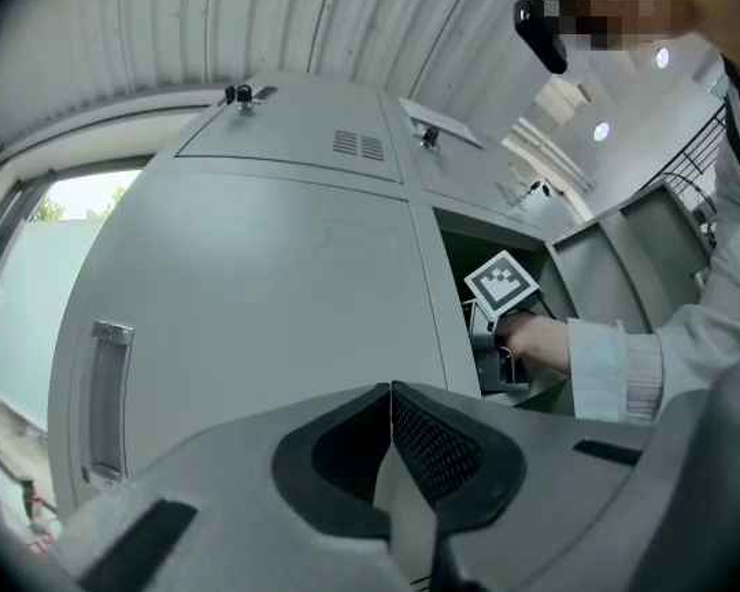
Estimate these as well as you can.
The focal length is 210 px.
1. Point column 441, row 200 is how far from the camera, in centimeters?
Along the camera's viewing axis, point column 441, row 200 is 22.4cm out.
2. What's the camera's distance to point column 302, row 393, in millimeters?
The camera sees point column 302, row 393 at a depth of 107mm.
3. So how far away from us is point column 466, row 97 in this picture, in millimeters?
The distance from the camera to point column 466, row 97 is 1065mm.
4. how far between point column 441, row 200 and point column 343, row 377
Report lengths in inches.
The 3D distance between point column 441, row 200 and point column 343, row 377 comes to 8.6in.
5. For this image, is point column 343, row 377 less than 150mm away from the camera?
Yes
